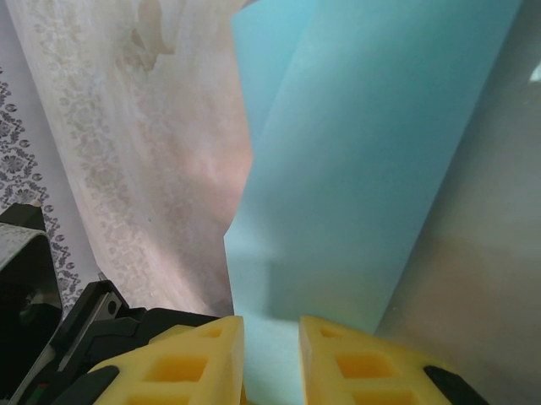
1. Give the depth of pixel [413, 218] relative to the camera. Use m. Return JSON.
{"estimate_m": 0.068}
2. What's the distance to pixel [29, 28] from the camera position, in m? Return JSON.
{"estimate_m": 0.398}
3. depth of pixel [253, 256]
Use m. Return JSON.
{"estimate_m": 0.095}
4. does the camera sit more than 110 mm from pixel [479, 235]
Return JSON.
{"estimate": false}
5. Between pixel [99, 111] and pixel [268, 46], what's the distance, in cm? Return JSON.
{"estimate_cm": 21.4}
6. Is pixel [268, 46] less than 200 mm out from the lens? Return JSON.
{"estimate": true}
